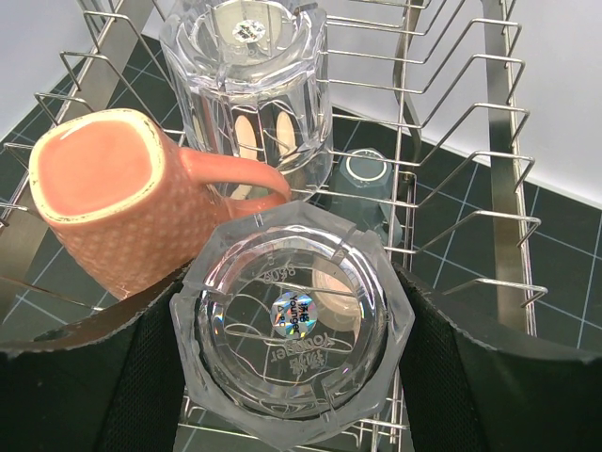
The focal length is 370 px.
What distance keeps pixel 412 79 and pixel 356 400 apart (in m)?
0.560

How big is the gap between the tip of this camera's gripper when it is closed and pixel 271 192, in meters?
0.039

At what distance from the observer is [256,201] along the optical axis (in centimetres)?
16.8

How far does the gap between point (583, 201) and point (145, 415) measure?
0.720m

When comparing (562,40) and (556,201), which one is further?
(556,201)

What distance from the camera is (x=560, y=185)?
60.6 centimetres

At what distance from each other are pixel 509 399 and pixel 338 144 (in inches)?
23.54

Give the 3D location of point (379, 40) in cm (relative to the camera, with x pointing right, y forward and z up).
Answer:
(11.2, 53.3, 26.9)

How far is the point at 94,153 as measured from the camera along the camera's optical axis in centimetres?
12.0

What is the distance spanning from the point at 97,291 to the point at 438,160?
576 mm

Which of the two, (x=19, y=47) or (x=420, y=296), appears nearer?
(x=420, y=296)

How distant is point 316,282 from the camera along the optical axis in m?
0.105

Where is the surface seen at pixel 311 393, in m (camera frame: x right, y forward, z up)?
(0.002, 0.095, -0.043)

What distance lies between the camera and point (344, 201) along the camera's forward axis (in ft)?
1.464

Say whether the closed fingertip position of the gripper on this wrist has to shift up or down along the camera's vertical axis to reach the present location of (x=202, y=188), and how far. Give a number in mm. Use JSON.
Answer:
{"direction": "up", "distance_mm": 32}

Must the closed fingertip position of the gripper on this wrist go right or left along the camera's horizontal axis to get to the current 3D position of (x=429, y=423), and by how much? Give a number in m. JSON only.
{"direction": "right", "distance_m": 0.037}

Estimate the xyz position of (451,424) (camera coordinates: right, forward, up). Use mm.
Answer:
(34, 84, -46)

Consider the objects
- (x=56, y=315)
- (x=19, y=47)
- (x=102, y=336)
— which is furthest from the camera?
(x=19, y=47)

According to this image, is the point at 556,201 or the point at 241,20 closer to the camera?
the point at 241,20

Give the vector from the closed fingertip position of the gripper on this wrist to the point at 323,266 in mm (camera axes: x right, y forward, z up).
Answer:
(9, -43, 6)

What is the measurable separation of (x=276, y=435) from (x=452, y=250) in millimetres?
525

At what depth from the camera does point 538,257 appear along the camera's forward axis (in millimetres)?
559

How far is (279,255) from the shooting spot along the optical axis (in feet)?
0.354

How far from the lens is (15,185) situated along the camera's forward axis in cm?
59.3

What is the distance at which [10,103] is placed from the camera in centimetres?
65.3

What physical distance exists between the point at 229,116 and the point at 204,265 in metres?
0.065

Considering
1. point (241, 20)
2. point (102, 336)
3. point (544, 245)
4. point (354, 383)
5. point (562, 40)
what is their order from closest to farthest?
point (102, 336), point (354, 383), point (241, 20), point (562, 40), point (544, 245)
